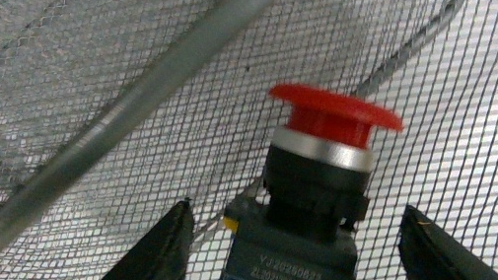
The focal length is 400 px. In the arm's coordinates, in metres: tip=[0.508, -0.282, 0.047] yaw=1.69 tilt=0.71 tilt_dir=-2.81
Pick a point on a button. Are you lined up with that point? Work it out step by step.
Button: pixel (306, 247)
Spot straight below the gripper: (288, 203)
Offset right in the image ≈ 0.005 m
Offset up in the image ≈ -0.011 m
Image right, in the arm's axes = (cos(yaw), sin(yaw)) = (cos(1.69), sin(1.69)) = (-0.119, 0.993)
Image up, in the arm's axes = (-sin(yaw), cos(yaw)) = (-0.993, -0.119)
Move = offset right · image right + offset up · image up = 0.005 · (-0.119, 0.993) + (-0.011) · (-0.993, -0.119) = (0.010, 0.006) m
Goal = tip + move = (0.508, -0.282) + (0.010, 0.006) = (0.518, -0.276) m
Distance to move = √(0.010² + 0.006²) = 0.012 m
Lined up (within 0.02 m)? 0.012 < 0.02, so yes
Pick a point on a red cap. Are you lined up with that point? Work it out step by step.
Red cap: pixel (335, 109)
Spot straight below the gripper: (288, 203)
Offset right in the image ≈ 0.012 m
Offset up in the image ≈ 0.023 m
Image right, in the arm's axes = (cos(yaw), sin(yaw)) = (cos(1.69), sin(1.69)) = (-0.119, 0.993)
Image up, in the arm's axes = (-sin(yaw), cos(yaw)) = (-0.993, -0.119)
Move = offset right · image right + offset up · image up = 0.012 · (-0.119, 0.993) + 0.023 · (-0.993, -0.119) = (-0.024, 0.009) m
Goal = tip + move = (0.508, -0.282) + (-0.024, 0.009) = (0.484, -0.273) m
Distance to move = √((-0.024)² + 0.009²) = 0.026 m
Lined up (within 0.02 m)? 0.026 ≥ 0.02, so no
